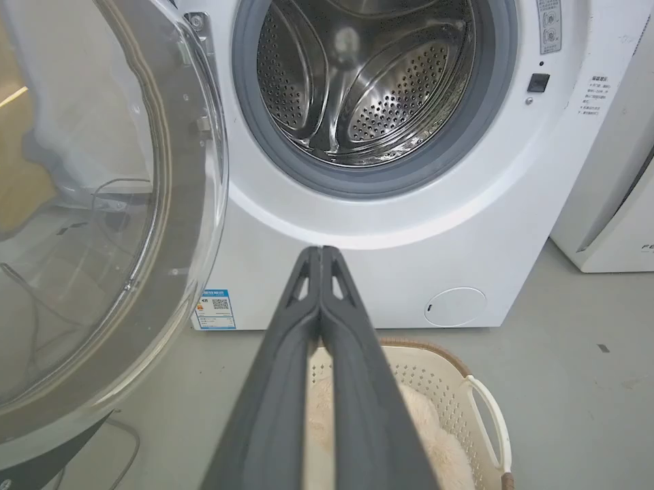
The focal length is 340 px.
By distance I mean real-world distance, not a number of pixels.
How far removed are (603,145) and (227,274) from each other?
85.7 cm

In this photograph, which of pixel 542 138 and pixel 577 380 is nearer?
pixel 542 138

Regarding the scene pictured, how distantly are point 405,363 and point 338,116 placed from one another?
1.873ft

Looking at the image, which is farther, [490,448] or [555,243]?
[555,243]

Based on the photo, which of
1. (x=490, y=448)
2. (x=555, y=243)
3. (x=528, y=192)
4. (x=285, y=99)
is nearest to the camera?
(x=490, y=448)

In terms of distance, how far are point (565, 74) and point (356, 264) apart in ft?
1.24

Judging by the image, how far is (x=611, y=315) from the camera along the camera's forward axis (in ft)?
2.39

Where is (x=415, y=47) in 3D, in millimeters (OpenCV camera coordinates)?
(180, -407, 667)

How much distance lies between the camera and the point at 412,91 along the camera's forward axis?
707mm

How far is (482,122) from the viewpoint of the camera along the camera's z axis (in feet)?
1.42

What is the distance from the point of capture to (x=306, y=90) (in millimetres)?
744

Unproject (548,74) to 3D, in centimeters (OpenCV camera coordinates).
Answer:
(27.2, -21.0, 39.4)

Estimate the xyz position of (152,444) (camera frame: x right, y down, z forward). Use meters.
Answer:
(-0.272, 0.311, 0.514)

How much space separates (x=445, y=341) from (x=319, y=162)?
444 mm

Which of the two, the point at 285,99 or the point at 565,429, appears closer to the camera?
the point at 565,429

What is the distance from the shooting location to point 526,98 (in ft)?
1.35

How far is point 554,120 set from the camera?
41.9 cm

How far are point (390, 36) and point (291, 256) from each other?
49.9 centimetres

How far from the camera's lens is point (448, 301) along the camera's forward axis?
0.61 meters

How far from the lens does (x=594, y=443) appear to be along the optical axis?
20.32 inches

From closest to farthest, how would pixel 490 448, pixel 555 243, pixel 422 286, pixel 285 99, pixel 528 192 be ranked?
pixel 490 448 → pixel 528 192 → pixel 422 286 → pixel 285 99 → pixel 555 243

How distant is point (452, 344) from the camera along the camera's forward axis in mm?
667

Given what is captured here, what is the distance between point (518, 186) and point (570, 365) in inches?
15.96
